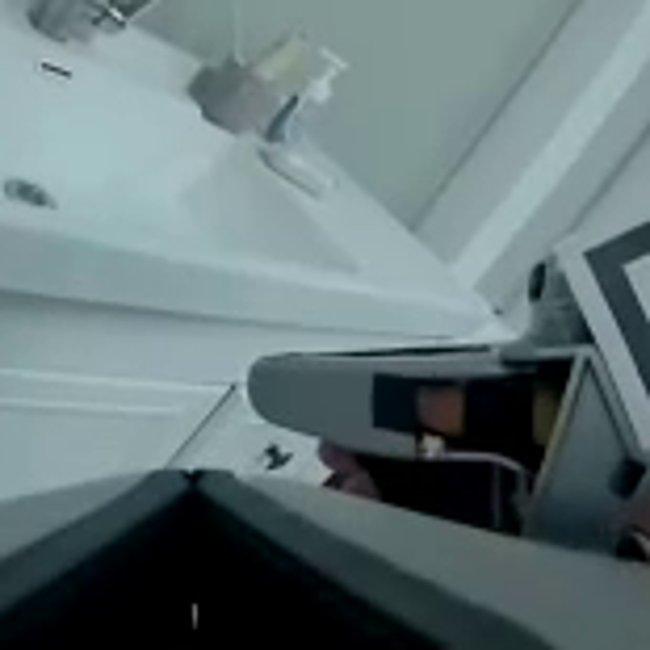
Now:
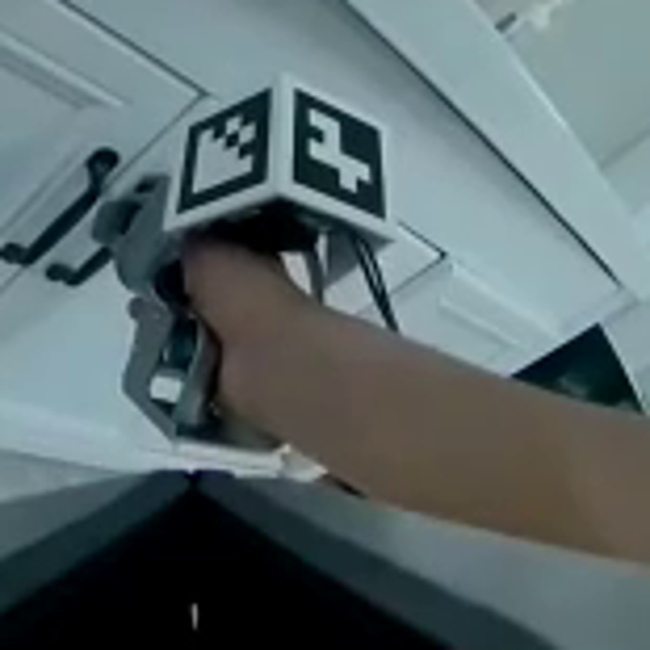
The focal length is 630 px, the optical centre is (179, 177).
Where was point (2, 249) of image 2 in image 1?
out of view
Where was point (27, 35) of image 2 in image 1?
out of view
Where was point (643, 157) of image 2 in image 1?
[489, 153]
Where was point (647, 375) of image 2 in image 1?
hidden
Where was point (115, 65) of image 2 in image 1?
out of view
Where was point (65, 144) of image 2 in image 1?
out of view
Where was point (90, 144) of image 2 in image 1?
out of view
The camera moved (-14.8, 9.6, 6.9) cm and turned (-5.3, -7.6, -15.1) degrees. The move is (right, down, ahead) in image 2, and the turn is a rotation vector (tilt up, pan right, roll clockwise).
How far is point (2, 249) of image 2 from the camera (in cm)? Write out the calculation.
In image 1: out of view, so can't triangulate
Estimated depth: about 43.1 cm
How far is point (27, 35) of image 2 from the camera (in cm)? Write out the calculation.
In image 1: out of view, so can't triangulate
Estimated depth: about 32.0 cm
